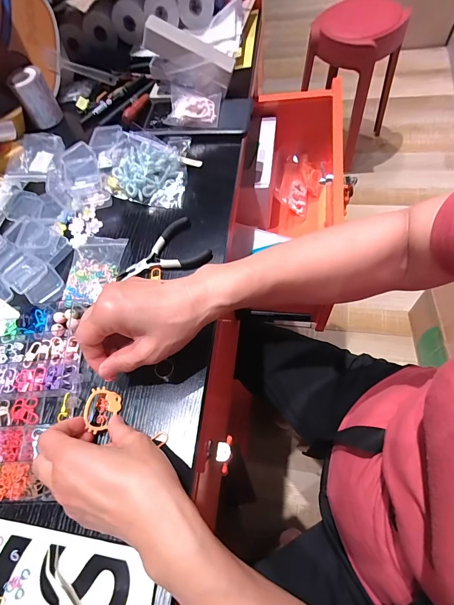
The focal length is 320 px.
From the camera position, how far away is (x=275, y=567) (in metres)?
0.459

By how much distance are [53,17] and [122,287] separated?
0.510 meters

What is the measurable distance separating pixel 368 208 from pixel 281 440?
97.0 centimetres

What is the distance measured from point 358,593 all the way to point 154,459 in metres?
0.368

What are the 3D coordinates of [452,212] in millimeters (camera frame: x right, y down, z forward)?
(176, -65, 275)

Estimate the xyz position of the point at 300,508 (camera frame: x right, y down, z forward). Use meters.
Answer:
(0.209, 0.608, 0.845)

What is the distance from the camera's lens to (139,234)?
1.406 feet

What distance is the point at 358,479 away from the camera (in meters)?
0.355

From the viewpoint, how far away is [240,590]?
0.171 metres

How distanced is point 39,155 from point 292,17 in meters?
1.941

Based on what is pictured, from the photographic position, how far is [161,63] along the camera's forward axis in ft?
1.679

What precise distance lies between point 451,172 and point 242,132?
1226 mm

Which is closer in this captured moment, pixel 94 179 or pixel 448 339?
pixel 94 179

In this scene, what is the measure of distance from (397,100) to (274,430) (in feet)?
4.978

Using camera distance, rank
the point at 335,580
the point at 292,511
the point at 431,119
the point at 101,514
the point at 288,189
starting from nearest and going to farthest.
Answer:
the point at 101,514, the point at 335,580, the point at 288,189, the point at 292,511, the point at 431,119

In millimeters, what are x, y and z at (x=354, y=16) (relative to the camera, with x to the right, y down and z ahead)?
(371, -827, 1124)

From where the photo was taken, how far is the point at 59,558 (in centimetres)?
23.3

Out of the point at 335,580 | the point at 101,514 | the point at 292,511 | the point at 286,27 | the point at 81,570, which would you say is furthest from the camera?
the point at 286,27

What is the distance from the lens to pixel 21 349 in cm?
34.8

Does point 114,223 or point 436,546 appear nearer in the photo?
point 436,546

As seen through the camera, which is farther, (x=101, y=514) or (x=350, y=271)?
(x=350, y=271)

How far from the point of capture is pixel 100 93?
583 millimetres

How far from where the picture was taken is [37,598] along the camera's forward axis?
22.1cm
